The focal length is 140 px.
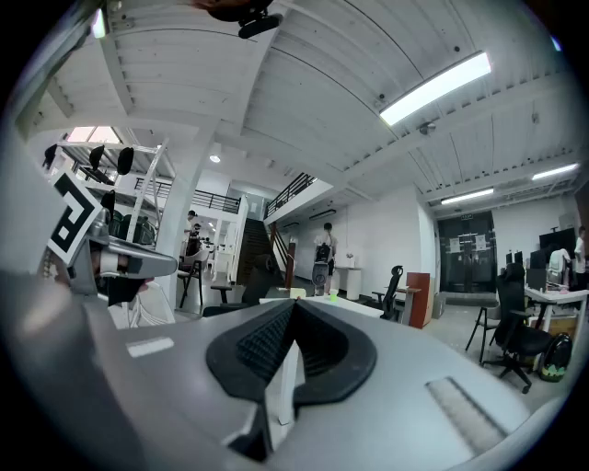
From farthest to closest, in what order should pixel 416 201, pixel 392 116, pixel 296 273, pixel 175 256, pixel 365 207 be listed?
pixel 296 273
pixel 365 207
pixel 416 201
pixel 175 256
pixel 392 116

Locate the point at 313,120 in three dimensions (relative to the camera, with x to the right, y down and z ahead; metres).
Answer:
(0.193, -1.464, 1.511)

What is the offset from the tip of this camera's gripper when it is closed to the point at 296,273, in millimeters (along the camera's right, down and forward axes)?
(-67, 1758, 5707)

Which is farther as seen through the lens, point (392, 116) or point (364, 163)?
point (364, 163)

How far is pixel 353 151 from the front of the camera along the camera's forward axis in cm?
194.8

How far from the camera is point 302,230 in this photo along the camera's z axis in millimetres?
6010

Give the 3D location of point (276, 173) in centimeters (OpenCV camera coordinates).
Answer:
(-136.6, -364.0, 815.0)

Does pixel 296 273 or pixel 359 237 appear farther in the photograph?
pixel 296 273

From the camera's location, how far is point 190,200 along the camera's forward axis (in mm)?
1410

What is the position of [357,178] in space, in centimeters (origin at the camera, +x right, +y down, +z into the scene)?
(122.1, -111.6, 262.8)

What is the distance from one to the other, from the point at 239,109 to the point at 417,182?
11.159 ft

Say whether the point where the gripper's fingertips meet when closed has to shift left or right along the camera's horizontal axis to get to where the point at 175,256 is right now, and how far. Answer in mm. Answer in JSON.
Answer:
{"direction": "left", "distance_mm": 1324}

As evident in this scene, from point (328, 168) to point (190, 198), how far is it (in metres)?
2.198

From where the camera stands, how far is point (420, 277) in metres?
1.911

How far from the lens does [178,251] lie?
1255mm

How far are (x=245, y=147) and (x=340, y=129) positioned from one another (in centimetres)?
138.0

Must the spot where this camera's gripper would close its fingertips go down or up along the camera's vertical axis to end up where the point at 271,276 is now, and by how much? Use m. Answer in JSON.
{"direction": "down", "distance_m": 0.387}

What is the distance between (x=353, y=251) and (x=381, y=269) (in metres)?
0.889

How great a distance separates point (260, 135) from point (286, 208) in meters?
3.051

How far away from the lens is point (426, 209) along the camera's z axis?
2640 millimetres

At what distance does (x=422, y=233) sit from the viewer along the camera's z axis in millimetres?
2226

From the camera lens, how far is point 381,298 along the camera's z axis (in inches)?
82.48

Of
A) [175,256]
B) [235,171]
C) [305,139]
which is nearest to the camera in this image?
[175,256]

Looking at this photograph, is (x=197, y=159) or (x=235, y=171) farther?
(x=235, y=171)

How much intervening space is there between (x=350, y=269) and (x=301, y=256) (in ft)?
9.786

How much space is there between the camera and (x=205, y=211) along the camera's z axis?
19.454 ft

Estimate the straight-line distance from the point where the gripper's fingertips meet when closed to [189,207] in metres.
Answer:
1.873
